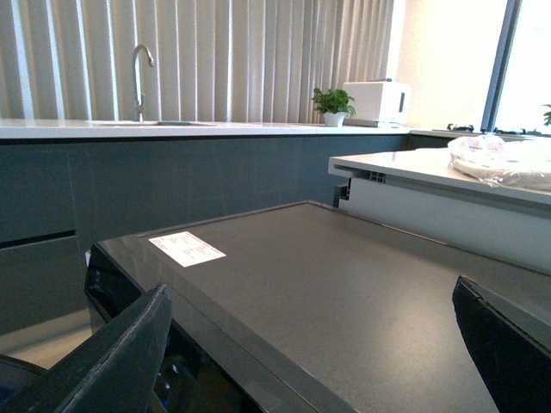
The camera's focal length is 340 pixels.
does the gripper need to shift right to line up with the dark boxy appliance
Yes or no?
Yes.
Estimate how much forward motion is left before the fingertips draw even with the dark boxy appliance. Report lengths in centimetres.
21.8 centimetres.
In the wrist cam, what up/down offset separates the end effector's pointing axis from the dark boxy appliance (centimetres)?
23.3 centimetres down.
